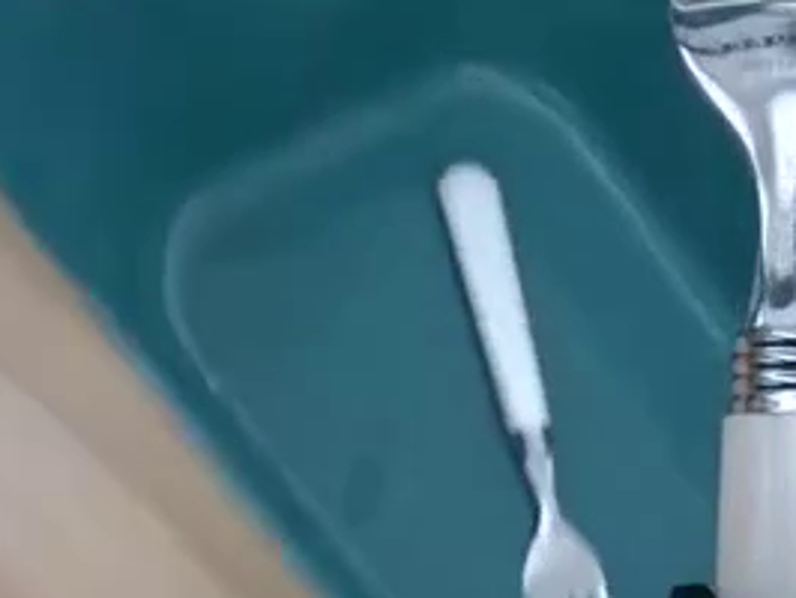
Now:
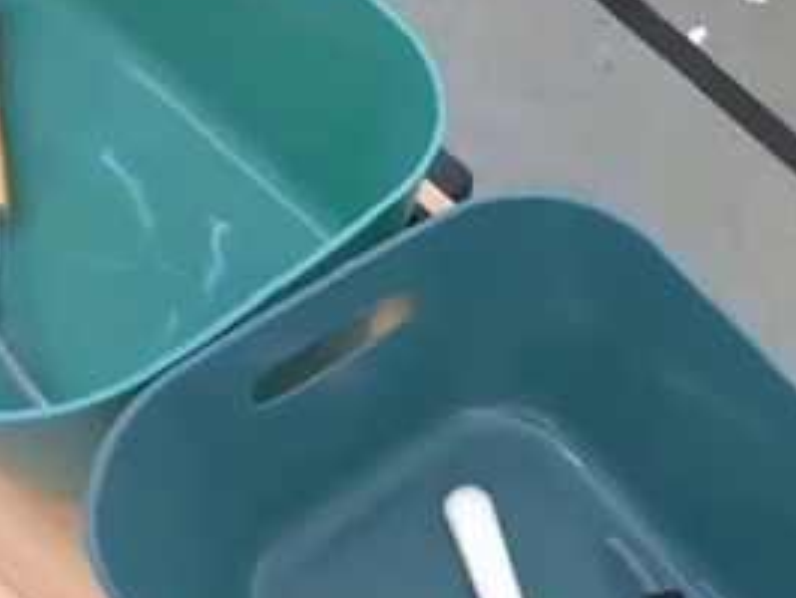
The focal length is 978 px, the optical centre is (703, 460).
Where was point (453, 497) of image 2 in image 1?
[452, 171]
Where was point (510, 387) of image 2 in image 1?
[524, 42]
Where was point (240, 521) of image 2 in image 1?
[160, 139]
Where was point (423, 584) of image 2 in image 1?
[393, 276]
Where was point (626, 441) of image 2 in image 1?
[667, 134]
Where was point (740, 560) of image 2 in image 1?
hidden
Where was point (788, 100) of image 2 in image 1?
out of view
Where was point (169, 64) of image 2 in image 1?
out of view
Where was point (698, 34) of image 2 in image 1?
out of view
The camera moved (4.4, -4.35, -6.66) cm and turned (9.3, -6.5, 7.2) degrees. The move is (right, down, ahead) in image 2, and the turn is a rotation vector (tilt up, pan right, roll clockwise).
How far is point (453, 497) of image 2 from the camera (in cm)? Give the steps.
Match in image 1: (452, 171)
Lens distortion: small
Without the rotation = (452, 171) rotated by (-9.3, 6.5, -7.2) degrees = (551, 366)
Disparity in y = 366 - 497 = -131 px
Pixels from centre = 366 - 460 = -94 px
Depth = (focal length * move down - pixels from centre * move ahead) / disparity = (978 * (-4.35) - (-94) * (-6.66)) / (-131) = (-4254.3 - 626.04) / (-131) = -4880.34 / (-131) = 37.3 cm
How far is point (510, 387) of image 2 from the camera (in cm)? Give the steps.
Match in image 1: (524, 42)
Lens distortion: small
Without the rotation = (524, 42) rotated by (-9.3, 6.5, -7.2) degrees = (605, 241)
Disparity in y = 241 - 387 = -146 px
Pixels from centre = 241 - 460 = -219 px
Depth = (focal length * move down - pixels from centre * move ahead) / disparity = (978 * (-4.35) - (-219) * (-6.66)) / (-146) = (-4254.3 - 1458.54) / (-146) = -5712.84 / (-146) = 39.1 cm
